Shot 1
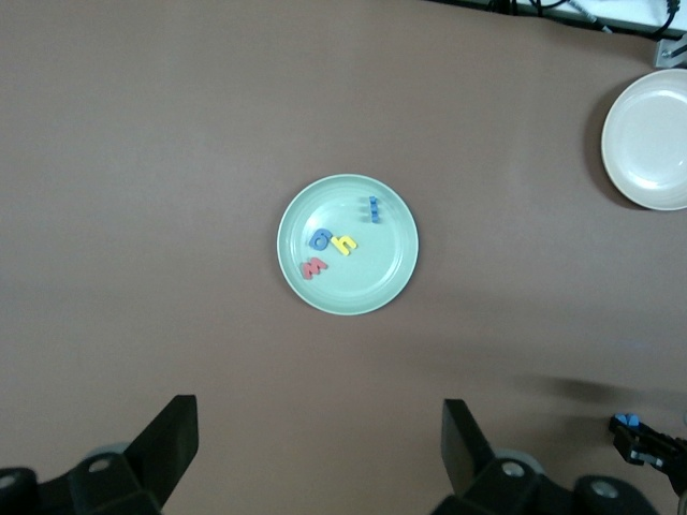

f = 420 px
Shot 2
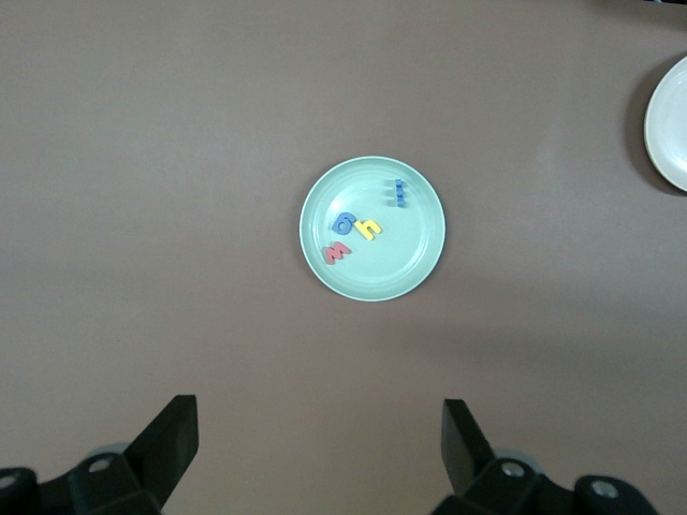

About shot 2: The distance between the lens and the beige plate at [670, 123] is 57 centimetres.
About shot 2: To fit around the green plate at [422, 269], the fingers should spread 20 centimetres.
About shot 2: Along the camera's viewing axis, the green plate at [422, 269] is 58 centimetres out.
